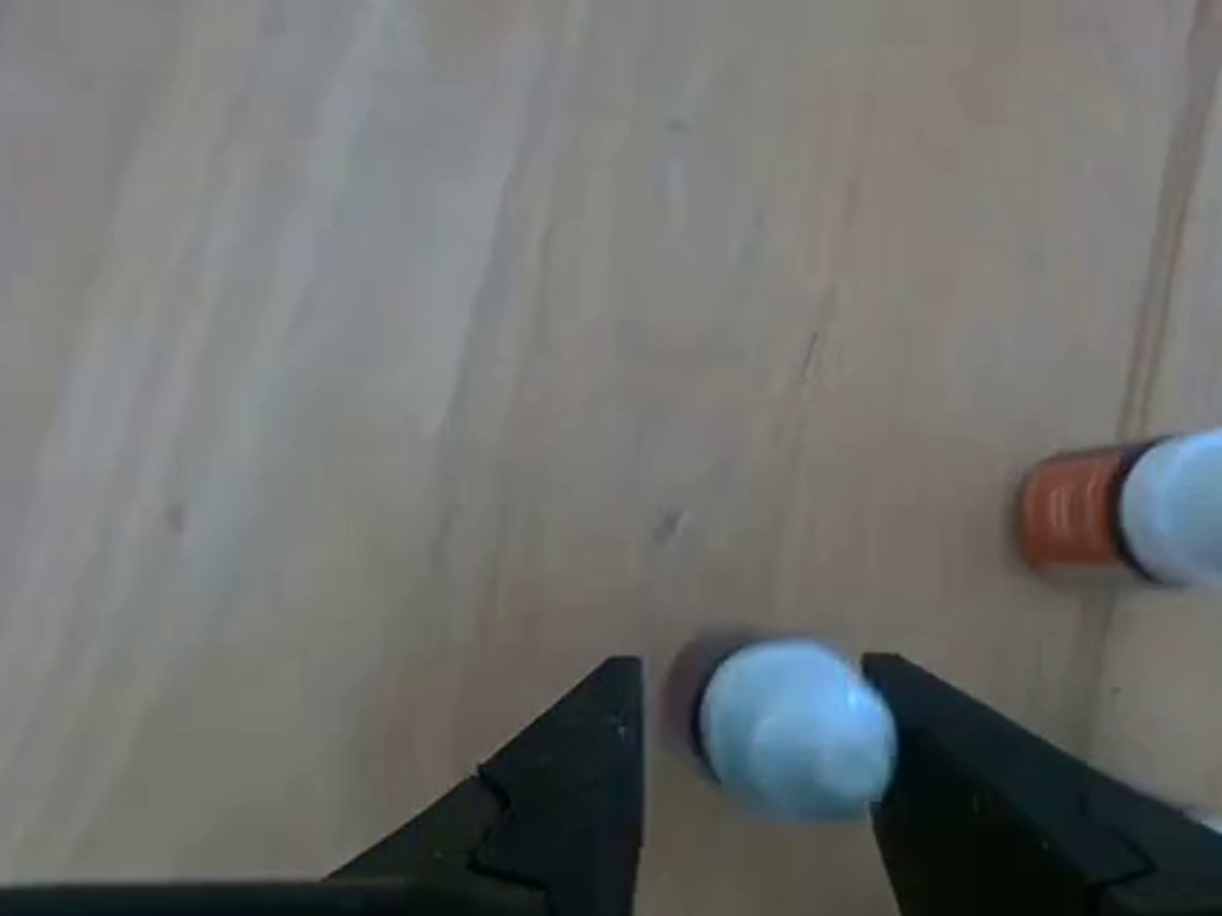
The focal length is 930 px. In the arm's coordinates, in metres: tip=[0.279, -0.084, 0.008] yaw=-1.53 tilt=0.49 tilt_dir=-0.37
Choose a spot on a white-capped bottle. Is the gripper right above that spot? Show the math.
White-capped bottle: at (794, 728)
Going straight down, the gripper lands at: (745, 686)
Offset right in the image ≈ -0.001 m
Offset up in the image ≈ -0.002 m
Image right, in the arm's axes = (cos(yaw), sin(yaw)) = (cos(-1.53), sin(-1.53)) = (0.041, -0.999)
Image up, in the arm's axes = (-sin(yaw), cos(yaw)) = (0.999, 0.041)
Move = offset right · image right + offset up · image up = -0.001 · (0.041, -0.999) + (-0.002) · (0.999, 0.041) = (-0.002, 0.001) m
Goal = tip + move = (0.279, -0.084) + (-0.002, 0.001) = (0.277, -0.083) m
Distance to move = √((-0.002)² + 0.001²) = 0.002 m
Lined up (within 0.02 m)? 0.002 < 0.02, so yes
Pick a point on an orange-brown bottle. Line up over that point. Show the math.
Orange-brown bottle: at (1197, 508)
Going straight down, the gripper lands at: (745, 686)
Offset right in the image ≈ 0.045 m
Offset up in the image ≈ 0.020 m
Image right, in the arm's axes = (cos(yaw), sin(yaw)) = (cos(-1.53), sin(-1.53)) = (0.041, -0.999)
Image up, in the arm's axes = (-sin(yaw), cos(yaw)) = (0.999, 0.041)
Move = offset right · image right + offset up · image up = 0.045 · (0.041, -0.999) + 0.020 · (0.999, 0.041) = (0.022, -0.044) m
Goal = tip + move = (0.279, -0.084) + (0.022, -0.044) = (0.301, -0.128) m
Distance to move = √(0.022² + (-0.044)²) = 0.049 m
Lined up before moving (within 0.02 m)? 0.049 ≥ 0.02, so no
